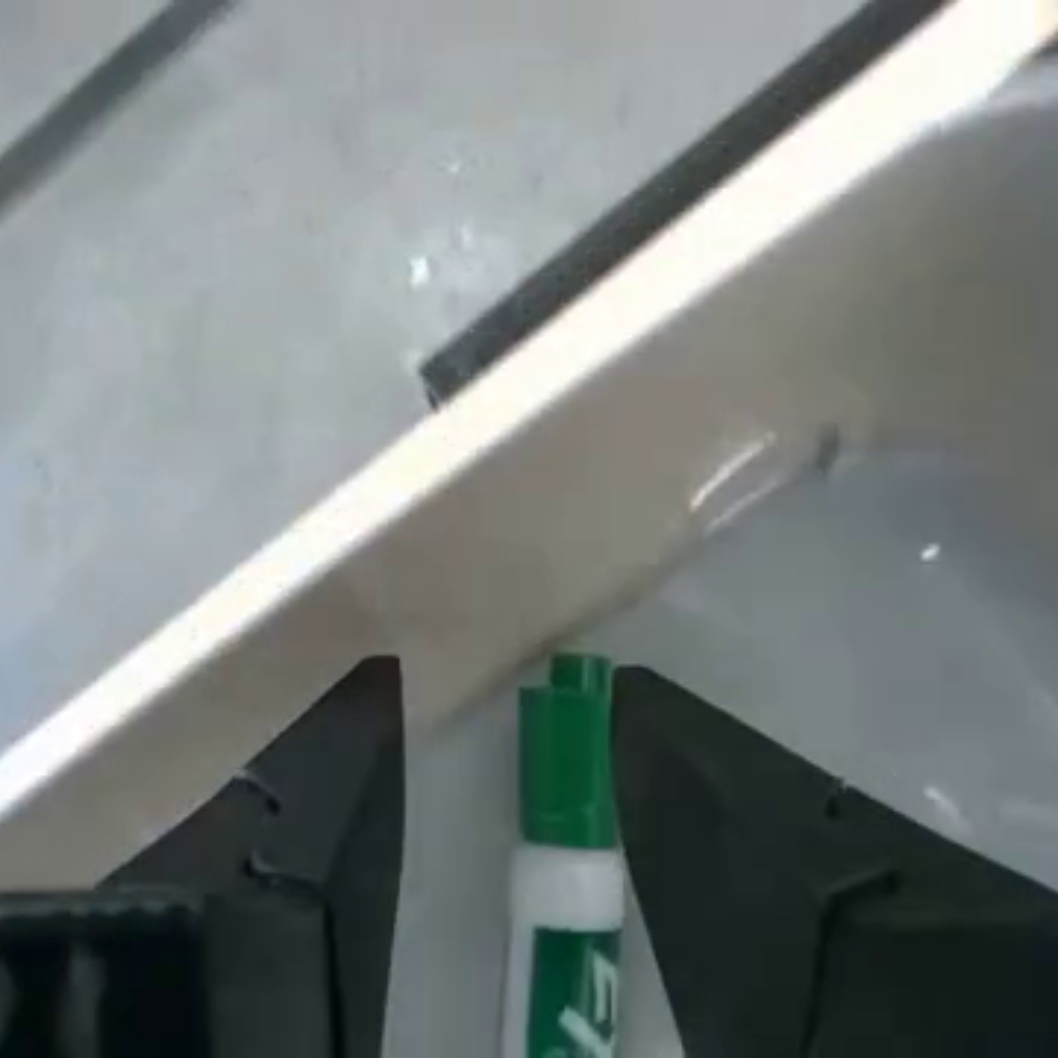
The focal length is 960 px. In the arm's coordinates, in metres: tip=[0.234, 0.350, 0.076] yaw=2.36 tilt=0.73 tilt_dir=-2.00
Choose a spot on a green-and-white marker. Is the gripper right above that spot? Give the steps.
Green-and-white marker: pixel (568, 853)
Where the gripper would land: (570, 738)
Error right in the image ≈ -0.001 m
Error up in the image ≈ -0.017 m
Image right, in the arm's axes = (cos(yaw), sin(yaw)) = (cos(2.36), sin(2.36)) = (-0.710, 0.704)
Image up, in the arm's axes = (-sin(yaw), cos(yaw)) = (-0.704, -0.710)
Move = error right × image right + error up × image up = -0.001 × (-0.710, 0.704) + (-0.017) × (-0.704, -0.710) = (0.013, 0.011) m
Target = tip + move = (0.234, 0.350) + (0.013, 0.011) = (0.247, 0.361) m
Length of the move = √(0.013² + 0.011²) = 0.017 m
Lined up (within 0.02 m)? 0.017 < 0.02, so yes
